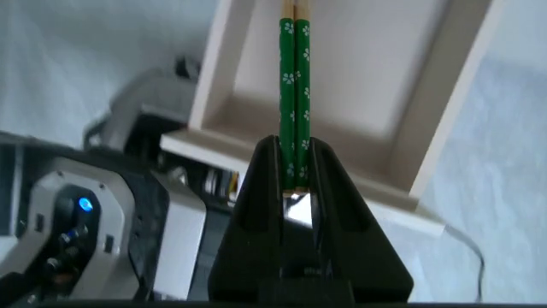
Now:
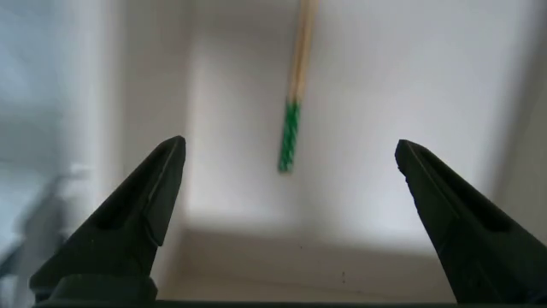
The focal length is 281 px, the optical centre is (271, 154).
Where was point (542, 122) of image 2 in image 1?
[435, 55]
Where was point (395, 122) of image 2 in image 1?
[360, 47]
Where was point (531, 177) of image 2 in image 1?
[424, 84]
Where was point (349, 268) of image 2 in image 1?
[319, 134]
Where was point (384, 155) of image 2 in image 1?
[350, 65]
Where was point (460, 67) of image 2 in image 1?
[402, 20]
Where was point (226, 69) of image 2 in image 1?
out of view
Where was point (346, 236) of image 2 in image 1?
[321, 113]
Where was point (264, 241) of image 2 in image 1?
[273, 108]
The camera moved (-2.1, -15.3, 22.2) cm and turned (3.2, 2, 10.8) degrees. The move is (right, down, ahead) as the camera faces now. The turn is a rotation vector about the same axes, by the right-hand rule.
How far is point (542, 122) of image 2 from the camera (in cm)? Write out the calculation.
Match in image 1: (435, 55)
Lens distortion: small
Corrected for the turn = (435, 55) rotated by (-3.2, -2, -10.8) degrees = (400, 47)
Parallax in x = 400 - 542 = -142 px
Pixels from centre = 400 - 271 = 129 px
Depth = (focal length * move right - pixels from centre * move ahead) / parallax = (281 * (-2.1) - 129 * 22.2) / (-142) = (-590.1 - 2863.8) / (-142) = -3453.9 / (-142) = 24.3 cm
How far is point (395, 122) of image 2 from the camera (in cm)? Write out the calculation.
Match in image 1: (360, 47)
Lens distortion: small
Corrected for the turn = (360, 47) rotated by (-3.2, -2, -10.8) degrees = (328, 52)
Parallax in y = 52 - 122 = -70 px
Pixels from centre = 52 - 154 = -102 px
Depth = (focal length * move down - pixels from centre * move ahead) / parallax = (281 * (-15.3) - (-102) * 22.2) / (-70) = (-4299.3 - (-2264.4)) / (-70) = -2034.9 / (-70) = 29.1 cm
